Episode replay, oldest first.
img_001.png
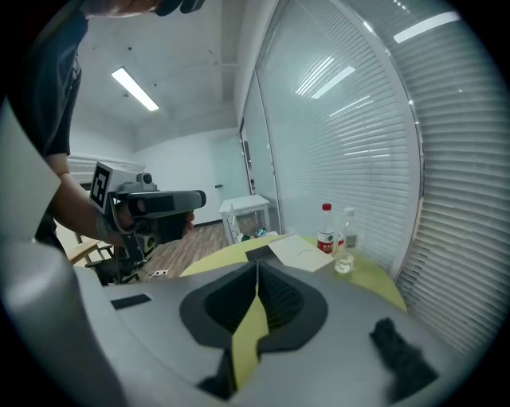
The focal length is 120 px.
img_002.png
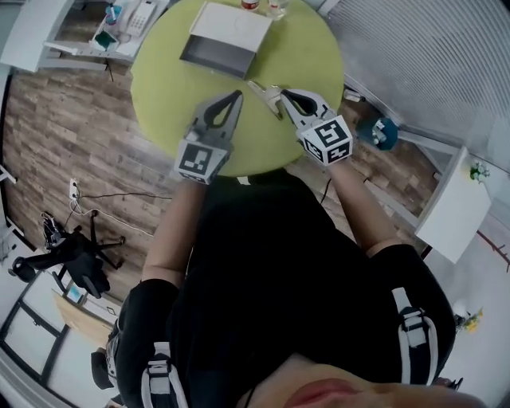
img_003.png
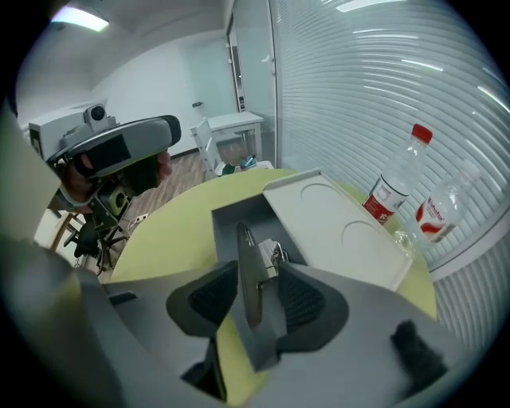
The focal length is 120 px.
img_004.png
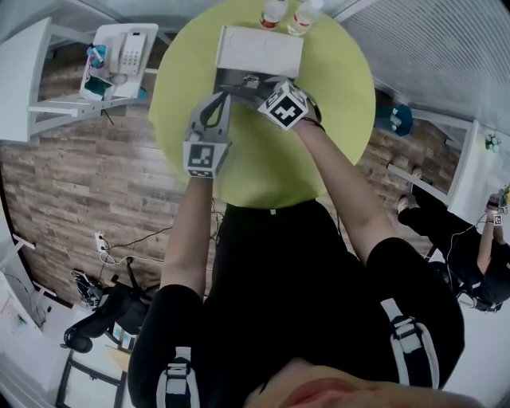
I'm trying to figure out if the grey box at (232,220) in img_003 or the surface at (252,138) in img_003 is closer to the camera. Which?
The grey box at (232,220) in img_003.

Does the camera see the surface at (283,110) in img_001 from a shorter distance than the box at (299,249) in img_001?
No.

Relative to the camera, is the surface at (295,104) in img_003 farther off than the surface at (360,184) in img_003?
Yes.

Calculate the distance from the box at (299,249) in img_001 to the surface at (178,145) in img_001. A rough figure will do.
About 143 in.

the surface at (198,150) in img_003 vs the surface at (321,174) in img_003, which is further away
The surface at (198,150) in img_003.

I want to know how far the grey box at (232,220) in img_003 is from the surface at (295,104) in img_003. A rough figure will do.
About 29 in.

